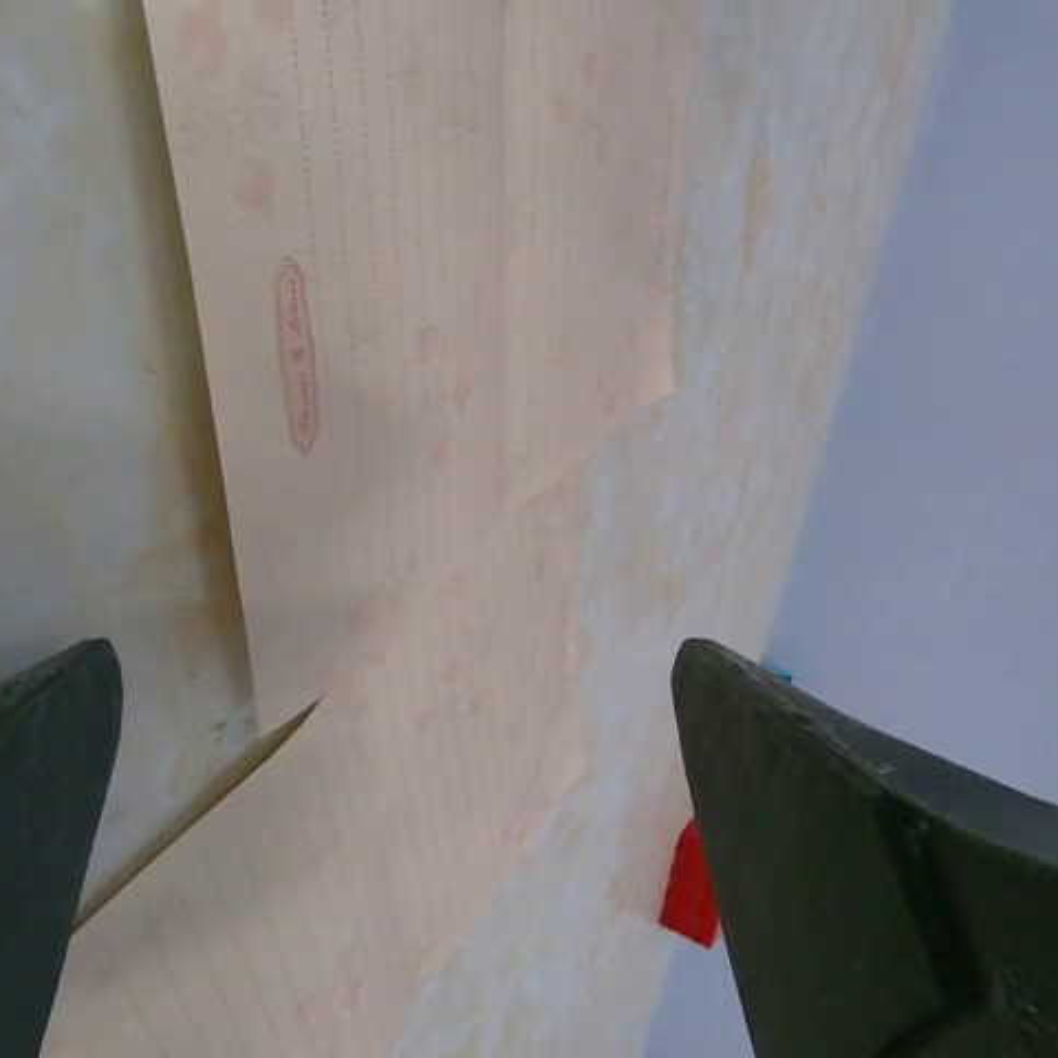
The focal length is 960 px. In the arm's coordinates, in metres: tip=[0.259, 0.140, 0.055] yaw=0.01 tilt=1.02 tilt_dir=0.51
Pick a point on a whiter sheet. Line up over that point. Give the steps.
Whiter sheet: at (261, 953)
Going straight down, the gripper lands at: (196, 587)
Offset right in the picture ≈ 0.004 m
Offset up in the picture ≈ -0.095 m
Picture right, in the arm's axes = (cos(yaw), sin(yaw)) = (cos(0.01), sin(0.01)) = (1.000, 0.010)
Picture up, in the arm's axes = (-sin(yaw), cos(yaw)) = (-0.010, 1.000)
Move = offset right × picture right + offset up × picture up = 0.004 × (1.000, 0.010) + (-0.095) × (-0.010, 1.000) = (0.005, -0.095) m
New position = tip + move = (0.259, 0.140) + (0.005, -0.095) = (0.264, 0.045) m
Length of the move = √(0.005² + (-0.095)²) = 0.095 m
Lined up already (within 0.02 m)? 0.095 ≥ 0.02, so no
